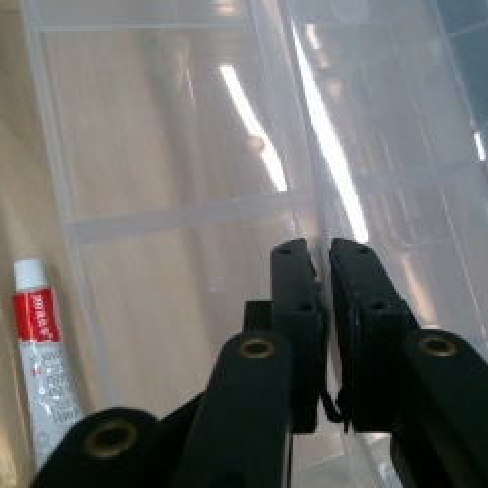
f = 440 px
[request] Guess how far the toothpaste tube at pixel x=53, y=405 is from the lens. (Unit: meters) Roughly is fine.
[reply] 0.23 m
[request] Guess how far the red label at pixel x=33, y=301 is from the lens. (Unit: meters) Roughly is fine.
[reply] 0.23 m
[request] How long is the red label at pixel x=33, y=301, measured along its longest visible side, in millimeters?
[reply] 26 mm
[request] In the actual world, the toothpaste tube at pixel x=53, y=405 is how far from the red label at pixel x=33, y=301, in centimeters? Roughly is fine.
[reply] 6 cm
